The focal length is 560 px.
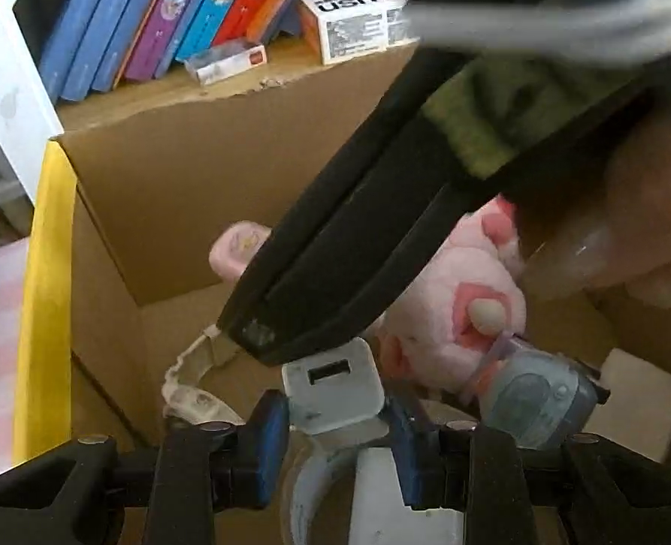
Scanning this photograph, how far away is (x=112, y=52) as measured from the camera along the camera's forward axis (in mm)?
374

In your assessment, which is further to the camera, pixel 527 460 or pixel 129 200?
pixel 129 200

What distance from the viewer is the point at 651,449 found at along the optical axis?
0.187 metres

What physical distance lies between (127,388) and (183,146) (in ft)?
0.353

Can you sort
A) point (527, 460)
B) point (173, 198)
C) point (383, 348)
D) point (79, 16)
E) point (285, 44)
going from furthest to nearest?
point (285, 44) > point (79, 16) > point (173, 198) > point (383, 348) > point (527, 460)

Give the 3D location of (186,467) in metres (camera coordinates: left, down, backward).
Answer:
(0.024, 0.032, -0.086)

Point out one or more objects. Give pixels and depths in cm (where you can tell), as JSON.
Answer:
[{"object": "pink plush toy", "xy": [461, 295], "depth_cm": 20.8}, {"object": "small grey-blue rounded gadget", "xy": [530, 392]}]

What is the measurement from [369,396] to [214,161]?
0.490ft

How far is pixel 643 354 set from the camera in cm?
23.3

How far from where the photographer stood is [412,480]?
0.338 feet

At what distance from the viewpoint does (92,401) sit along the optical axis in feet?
0.586

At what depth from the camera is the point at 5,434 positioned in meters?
0.252

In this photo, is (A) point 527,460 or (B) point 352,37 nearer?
(A) point 527,460

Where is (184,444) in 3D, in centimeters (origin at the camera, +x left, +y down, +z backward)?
(2.7, 3.1, -9.5)

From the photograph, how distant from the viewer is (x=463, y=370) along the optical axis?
0.204m

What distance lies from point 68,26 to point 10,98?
9.4 cm

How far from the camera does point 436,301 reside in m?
0.208

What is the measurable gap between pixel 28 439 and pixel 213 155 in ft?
0.510
